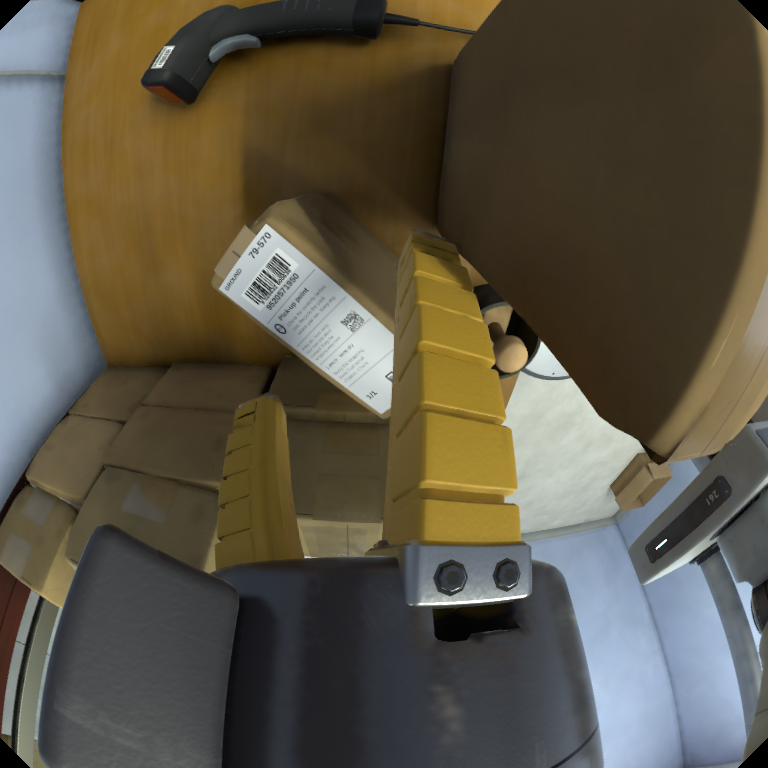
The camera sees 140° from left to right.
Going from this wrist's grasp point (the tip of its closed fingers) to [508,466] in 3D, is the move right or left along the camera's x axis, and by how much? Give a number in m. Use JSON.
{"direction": "right", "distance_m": 0.022}

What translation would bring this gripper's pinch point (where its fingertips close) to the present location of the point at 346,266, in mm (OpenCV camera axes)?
(-14, -51, -12)

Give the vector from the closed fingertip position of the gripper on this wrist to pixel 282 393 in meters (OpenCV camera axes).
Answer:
(-0.091, 0.009, 0.139)

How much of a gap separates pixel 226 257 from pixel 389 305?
76 mm

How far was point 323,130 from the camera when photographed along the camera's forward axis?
20.1 cm

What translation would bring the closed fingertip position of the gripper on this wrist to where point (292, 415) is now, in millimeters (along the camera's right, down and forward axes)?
(-78, 28, 129)

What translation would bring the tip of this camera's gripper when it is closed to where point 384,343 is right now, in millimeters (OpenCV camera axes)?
(3, -17, -4)

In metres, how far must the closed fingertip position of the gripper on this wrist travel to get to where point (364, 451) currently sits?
0.120

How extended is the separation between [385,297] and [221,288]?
7.6 centimetres

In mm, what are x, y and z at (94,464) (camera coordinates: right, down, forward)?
(-276, 77, 203)

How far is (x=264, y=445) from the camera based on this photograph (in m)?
0.115

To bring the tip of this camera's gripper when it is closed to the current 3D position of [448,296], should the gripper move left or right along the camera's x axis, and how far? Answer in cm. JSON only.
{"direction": "right", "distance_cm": 1.8}

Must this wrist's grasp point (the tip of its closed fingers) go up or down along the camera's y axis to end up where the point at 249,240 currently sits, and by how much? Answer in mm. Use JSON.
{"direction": "up", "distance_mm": 56}

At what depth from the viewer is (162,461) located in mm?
212

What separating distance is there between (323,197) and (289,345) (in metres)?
0.137

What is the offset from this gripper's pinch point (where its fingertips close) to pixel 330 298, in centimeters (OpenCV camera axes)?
(-1.9, -3.5, -1.7)

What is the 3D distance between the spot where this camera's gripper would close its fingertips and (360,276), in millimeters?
49

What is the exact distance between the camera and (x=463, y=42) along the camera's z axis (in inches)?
5.77

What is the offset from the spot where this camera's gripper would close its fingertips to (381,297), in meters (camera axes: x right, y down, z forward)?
(0.002, -0.039, -0.001)

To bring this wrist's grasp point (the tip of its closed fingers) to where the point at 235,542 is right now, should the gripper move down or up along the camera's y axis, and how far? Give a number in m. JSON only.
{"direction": "down", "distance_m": 0.048}
